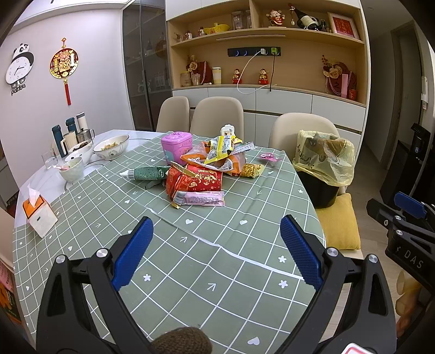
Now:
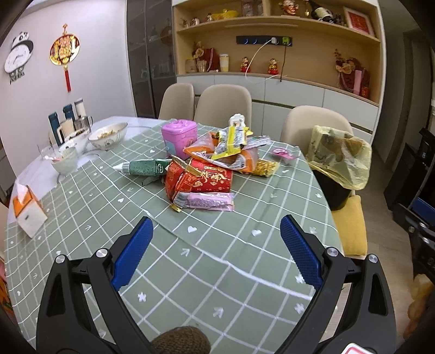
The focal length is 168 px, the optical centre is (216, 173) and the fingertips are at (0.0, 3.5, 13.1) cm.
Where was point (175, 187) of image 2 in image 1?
[174, 187]
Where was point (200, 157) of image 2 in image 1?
[195, 162]
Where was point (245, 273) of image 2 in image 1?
[234, 254]
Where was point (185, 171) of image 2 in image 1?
[182, 173]
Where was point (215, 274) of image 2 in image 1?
[208, 255]
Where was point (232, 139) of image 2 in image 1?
[221, 146]
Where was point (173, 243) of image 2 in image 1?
[173, 232]
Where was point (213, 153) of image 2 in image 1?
[205, 159]
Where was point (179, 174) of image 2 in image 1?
[177, 176]
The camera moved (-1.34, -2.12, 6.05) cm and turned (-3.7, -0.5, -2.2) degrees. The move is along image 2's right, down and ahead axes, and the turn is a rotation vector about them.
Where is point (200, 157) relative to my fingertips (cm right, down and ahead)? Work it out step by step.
Same point in image 1: (195, 162)
Lens distortion: small
With the camera's turn undone = (195, 162) rotated by (3.7, 0.5, 2.2) degrees = (197, 150)
Disparity in y = 150 - 157 = -7 px, too small to triangulate
Estimated depth ≈ 32.4 cm
Right of the camera = (x - centre x) · depth / focal length = (200 - 216) · 32.4 / 168 = -3.1 cm
Down from the camera = (y - centre y) · depth / focal length = (157 - 173) · 32.4 / 168 = -3.1 cm
From the fingertips = (right, down, depth) - fingertips = (-3.1, -3.1, 32.4) - (0.0, 3.5, 13.1) = (-3.1, -6.6, 19.3) cm
Between the fingers? no
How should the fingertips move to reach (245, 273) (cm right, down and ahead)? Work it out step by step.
Same point in image 1: (234, 254)
Lens distortion: too large to triangulate
Estimated depth ≈ 20.3 cm
Right of the camera ≈ 4.2 cm
Down from the camera ≈ 14.0 cm
From the fingertips = (right, down, depth) - fingertips = (4.2, 14.0, 20.3) - (0.0, 3.5, 13.1) = (4.2, 10.5, 7.2) cm
Between the fingers? no
